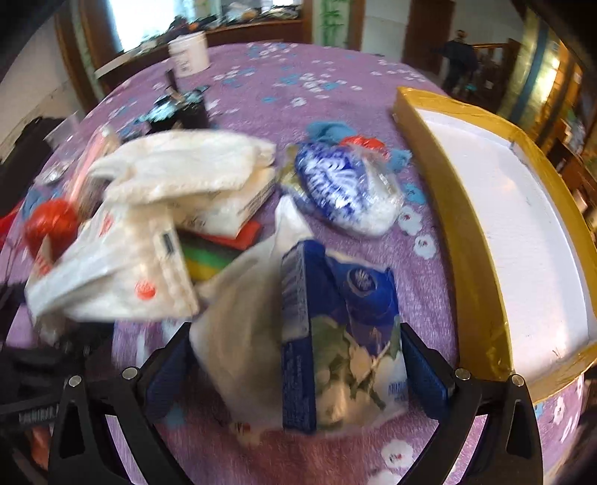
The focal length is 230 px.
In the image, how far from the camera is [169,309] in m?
0.092

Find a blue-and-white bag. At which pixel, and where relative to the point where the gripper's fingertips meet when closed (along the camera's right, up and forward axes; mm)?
(343, 190), offset (25, 73, -11)

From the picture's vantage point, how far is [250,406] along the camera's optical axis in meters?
0.078

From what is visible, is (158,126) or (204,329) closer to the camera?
(204,329)

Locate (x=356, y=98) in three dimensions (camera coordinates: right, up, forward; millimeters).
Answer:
(83, 215, 248)

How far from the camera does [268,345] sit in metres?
0.085

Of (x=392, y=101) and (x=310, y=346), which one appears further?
(x=392, y=101)

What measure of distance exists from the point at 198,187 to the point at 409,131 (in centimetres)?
20.4

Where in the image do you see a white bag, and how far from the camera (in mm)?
(238, 335), 86 mm

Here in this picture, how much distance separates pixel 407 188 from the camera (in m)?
0.161

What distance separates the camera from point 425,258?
131 mm

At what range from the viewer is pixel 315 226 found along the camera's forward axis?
0.465ft

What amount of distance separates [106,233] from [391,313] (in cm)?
12.8

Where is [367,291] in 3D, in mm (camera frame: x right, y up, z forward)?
(28, -13, 84)

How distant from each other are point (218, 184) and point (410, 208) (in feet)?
0.429

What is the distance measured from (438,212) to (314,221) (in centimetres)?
9.4

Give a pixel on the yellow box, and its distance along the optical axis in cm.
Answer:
(466, 243), 10.6 cm

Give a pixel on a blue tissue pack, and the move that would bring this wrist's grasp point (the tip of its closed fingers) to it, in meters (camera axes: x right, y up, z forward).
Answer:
(335,335), offset (0.013, 0.010, -0.056)

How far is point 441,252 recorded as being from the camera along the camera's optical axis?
132 millimetres

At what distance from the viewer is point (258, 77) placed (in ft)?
0.978

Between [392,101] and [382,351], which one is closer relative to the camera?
[382,351]
